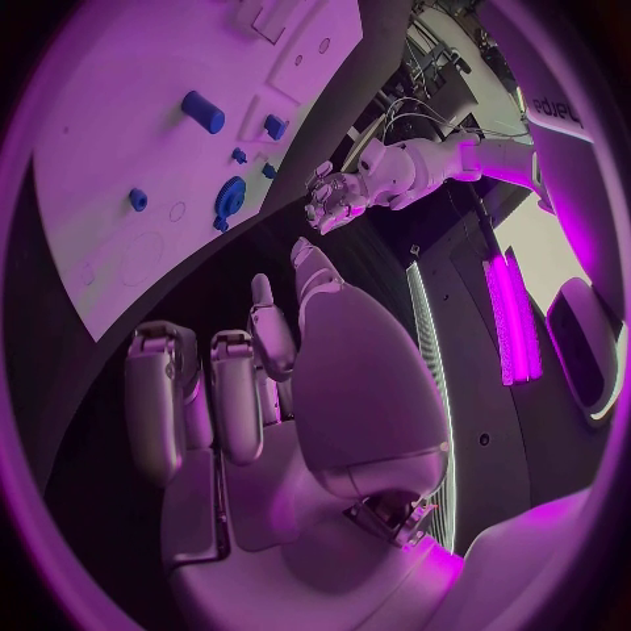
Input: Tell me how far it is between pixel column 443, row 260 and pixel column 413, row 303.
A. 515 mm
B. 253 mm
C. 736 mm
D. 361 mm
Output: C. 736 mm
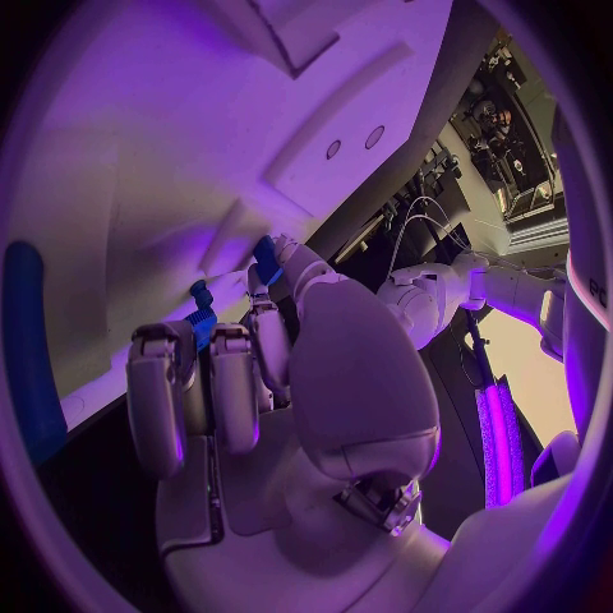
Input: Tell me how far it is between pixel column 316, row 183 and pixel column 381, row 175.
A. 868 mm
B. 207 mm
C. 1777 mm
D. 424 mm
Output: B. 207 mm
